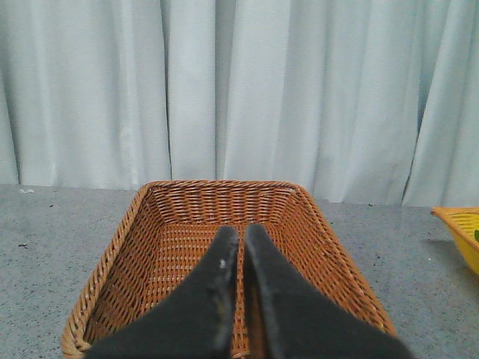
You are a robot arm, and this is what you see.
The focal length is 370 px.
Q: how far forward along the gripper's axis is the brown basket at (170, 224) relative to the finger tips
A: The brown basket lies ahead of the gripper tips, along the gripper axis, by 378mm.
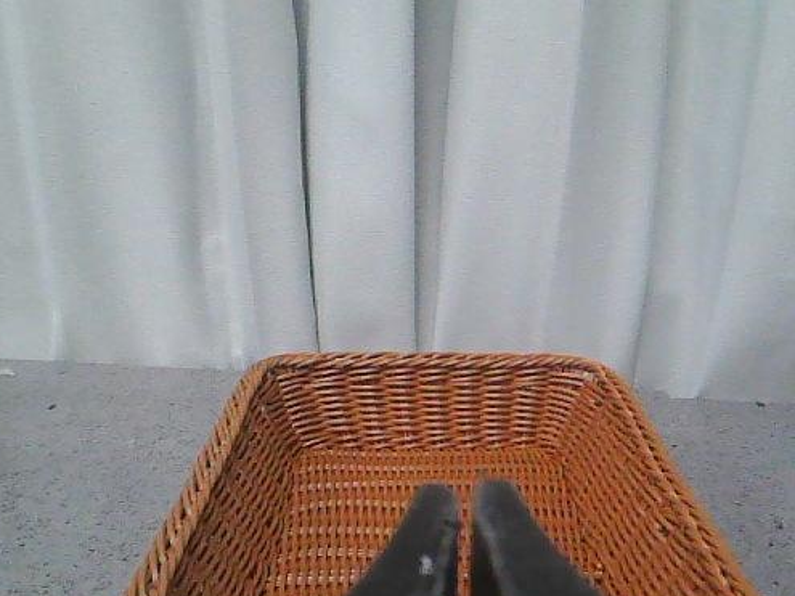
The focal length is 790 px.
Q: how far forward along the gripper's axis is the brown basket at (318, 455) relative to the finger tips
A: The brown basket lies ahead of the gripper tips, along the gripper axis, by 360mm.
